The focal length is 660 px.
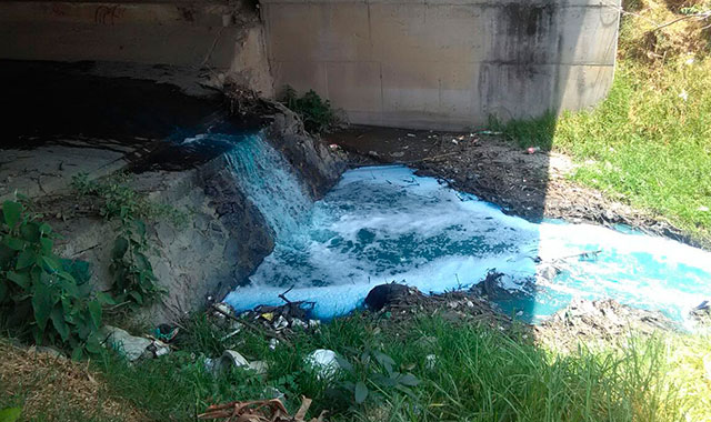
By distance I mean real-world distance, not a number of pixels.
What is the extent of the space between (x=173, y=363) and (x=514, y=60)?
22.2ft

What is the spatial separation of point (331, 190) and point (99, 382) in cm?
517

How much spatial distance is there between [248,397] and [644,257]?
445 centimetres

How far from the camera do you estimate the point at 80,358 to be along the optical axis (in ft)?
12.5

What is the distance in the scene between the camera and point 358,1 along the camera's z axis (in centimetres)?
949

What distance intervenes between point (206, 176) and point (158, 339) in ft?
7.30

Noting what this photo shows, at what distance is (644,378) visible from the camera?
10.5 feet

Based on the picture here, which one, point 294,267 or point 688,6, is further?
point 688,6

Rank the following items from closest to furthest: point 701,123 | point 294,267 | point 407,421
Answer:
point 407,421 < point 294,267 < point 701,123

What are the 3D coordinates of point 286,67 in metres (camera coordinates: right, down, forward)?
(-1.07, -2.21, 10.17)

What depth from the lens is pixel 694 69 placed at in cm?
849

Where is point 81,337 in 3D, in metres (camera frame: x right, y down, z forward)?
(-1.61, 0.74, 3.89)

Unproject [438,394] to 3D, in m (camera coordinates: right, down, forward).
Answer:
(0.42, 0.93, 3.34)

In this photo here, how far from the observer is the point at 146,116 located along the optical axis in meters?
7.62

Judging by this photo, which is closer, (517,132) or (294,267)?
(294,267)

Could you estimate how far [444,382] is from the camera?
135 inches

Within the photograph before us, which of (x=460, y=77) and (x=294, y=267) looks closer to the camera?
(x=294, y=267)

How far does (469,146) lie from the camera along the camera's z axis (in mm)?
9055

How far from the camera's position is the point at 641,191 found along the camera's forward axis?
23.7 feet

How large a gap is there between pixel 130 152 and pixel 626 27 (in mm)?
6829

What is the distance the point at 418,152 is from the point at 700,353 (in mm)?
5906

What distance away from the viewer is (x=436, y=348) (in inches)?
157

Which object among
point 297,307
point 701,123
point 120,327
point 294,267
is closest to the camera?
point 120,327
